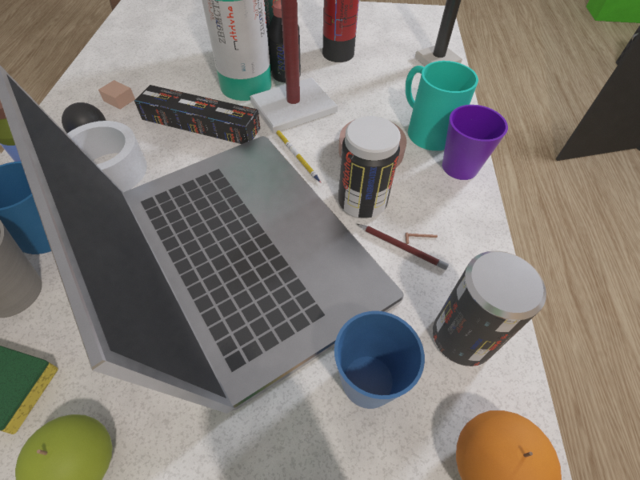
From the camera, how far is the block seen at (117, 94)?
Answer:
635 mm
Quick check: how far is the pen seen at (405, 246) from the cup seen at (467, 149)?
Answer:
153 mm
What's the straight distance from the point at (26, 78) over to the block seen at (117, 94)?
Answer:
2213 mm
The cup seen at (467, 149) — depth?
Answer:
516 mm
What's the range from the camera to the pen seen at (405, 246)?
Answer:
491 mm
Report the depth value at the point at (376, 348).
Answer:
401 mm
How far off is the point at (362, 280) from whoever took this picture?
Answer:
458 mm
